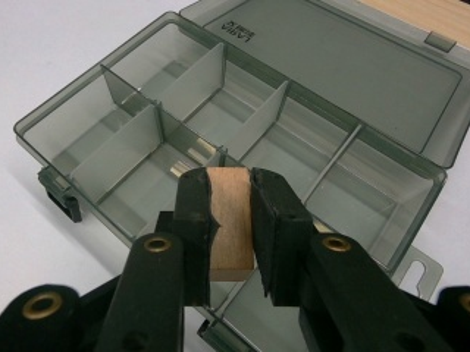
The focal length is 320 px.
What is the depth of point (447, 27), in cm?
28.8
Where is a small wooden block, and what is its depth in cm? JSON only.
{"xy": [231, 267], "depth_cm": 8.9}
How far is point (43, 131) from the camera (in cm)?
18.7
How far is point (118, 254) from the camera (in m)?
0.184
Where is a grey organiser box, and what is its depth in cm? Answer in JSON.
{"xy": [300, 88], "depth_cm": 18.6}
